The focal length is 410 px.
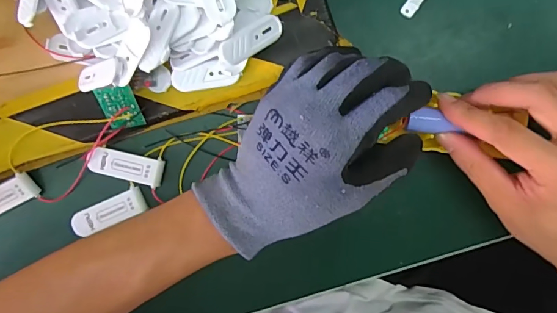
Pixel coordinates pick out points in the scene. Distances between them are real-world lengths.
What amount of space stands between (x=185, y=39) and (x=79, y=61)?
8.9cm

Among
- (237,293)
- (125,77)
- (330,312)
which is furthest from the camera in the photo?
(330,312)

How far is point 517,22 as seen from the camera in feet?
0.95

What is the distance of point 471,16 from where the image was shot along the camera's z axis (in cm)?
29.0

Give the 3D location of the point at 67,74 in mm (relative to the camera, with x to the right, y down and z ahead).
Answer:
(-153, -60, 289)

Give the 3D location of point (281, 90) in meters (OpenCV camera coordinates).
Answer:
(0.002, -0.042, 0.253)

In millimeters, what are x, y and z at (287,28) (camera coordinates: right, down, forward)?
(7, -91, 281)

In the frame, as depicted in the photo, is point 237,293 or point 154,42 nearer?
point 154,42

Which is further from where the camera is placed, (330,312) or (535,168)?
(330,312)

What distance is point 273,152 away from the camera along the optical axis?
245mm

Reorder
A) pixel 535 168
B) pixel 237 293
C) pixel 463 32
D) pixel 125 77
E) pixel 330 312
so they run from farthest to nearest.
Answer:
1. pixel 330 312
2. pixel 237 293
3. pixel 463 32
4. pixel 125 77
5. pixel 535 168

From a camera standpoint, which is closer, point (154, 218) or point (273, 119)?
point (273, 119)

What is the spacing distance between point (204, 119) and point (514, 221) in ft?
0.73

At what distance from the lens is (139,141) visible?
1.008 feet

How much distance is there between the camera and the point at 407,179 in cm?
30.9

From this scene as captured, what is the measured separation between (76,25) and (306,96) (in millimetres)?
160

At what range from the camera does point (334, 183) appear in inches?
9.59

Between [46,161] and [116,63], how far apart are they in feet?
0.36

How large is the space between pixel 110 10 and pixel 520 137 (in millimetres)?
266

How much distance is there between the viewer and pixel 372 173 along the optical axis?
0.852ft

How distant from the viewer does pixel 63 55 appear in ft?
0.94

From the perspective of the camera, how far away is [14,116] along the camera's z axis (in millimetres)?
296

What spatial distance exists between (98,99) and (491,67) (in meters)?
0.28
